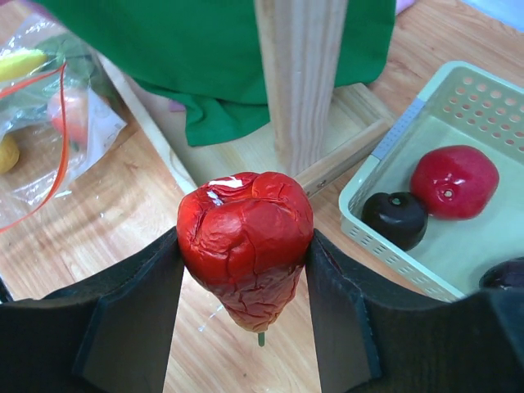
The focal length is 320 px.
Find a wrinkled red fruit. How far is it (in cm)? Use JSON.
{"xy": [244, 225], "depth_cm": 11.1}
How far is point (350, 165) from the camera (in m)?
0.365
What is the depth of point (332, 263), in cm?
10.0
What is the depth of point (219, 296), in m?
0.129
